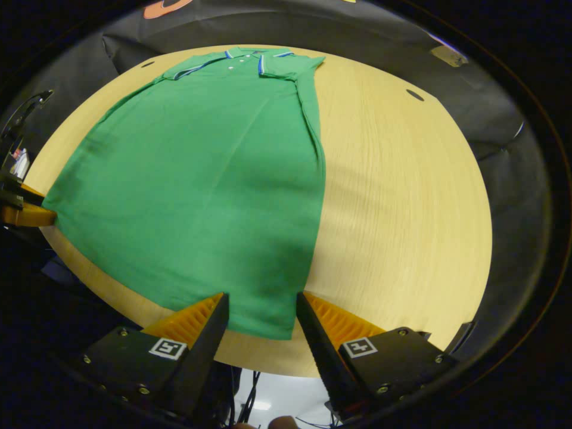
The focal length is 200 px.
Query: How far does the camera sit from the point at x=267, y=126 (cm)? Answer in JSON.
Result: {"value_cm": 19.3}
Query: Estimate how far from the lens the point at x=186, y=185 is. Use cm. Answer in JSON.
Result: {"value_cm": 15.9}
Query: How far does the point at x=280, y=81 lie from the point of view of this shot (cm)? Answer in JSON.
Result: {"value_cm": 24.0}
Query: ok so the point at x=301, y=89 and the point at x=319, y=315, which one is further away from the camera in this shot
Answer in JSON.
Result: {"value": "point at x=301, y=89"}
Query: Depth estimate for the point at x=203, y=167, please. Use cm. Answer in JSON.
Result: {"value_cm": 16.7}
